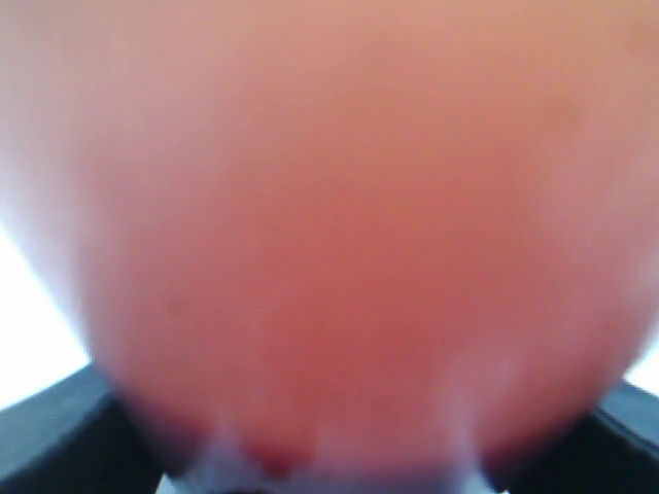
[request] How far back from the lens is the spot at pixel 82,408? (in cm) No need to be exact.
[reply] roughly 7 cm
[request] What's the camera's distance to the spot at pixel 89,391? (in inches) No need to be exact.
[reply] roughly 3 in
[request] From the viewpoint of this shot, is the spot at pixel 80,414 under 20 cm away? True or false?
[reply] true
